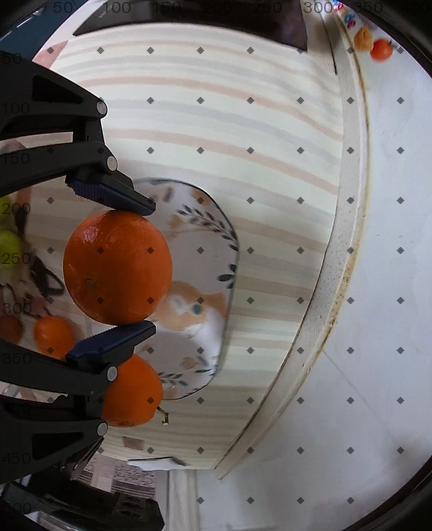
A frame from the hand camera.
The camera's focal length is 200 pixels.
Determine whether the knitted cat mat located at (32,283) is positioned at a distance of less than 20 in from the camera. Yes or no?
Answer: Yes.
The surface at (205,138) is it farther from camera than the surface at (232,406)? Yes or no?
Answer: No.
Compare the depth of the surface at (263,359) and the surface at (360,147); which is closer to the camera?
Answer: Comparing how far the surface at (263,359) and the surface at (360,147) are from the camera, the nearer is the surface at (360,147).
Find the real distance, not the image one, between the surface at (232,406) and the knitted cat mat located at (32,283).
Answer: A string stretched from the surface at (232,406) to the knitted cat mat located at (32,283) would measure 15 in.
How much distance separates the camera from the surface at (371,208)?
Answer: Looking through the camera, the surface at (371,208) is about 7 in away.
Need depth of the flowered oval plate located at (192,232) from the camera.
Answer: The camera sees the flowered oval plate located at (192,232) at a depth of 8 in.
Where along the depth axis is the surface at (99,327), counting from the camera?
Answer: Along the camera's viewing axis, the surface at (99,327) is 9 in out.
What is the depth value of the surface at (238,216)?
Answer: The distance from the camera to the surface at (238,216) is 9 in.
